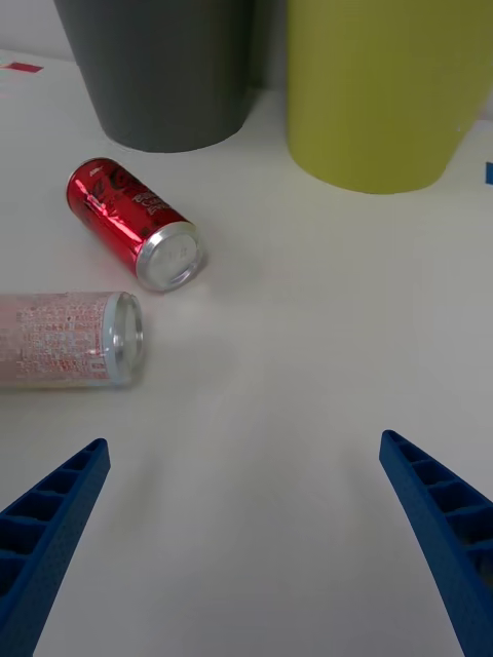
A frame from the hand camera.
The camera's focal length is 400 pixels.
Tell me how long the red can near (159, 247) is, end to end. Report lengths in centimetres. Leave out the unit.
11.1
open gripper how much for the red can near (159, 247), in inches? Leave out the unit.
1.8
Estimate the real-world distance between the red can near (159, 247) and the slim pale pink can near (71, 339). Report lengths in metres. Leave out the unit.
0.080
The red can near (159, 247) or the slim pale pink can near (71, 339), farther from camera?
red can
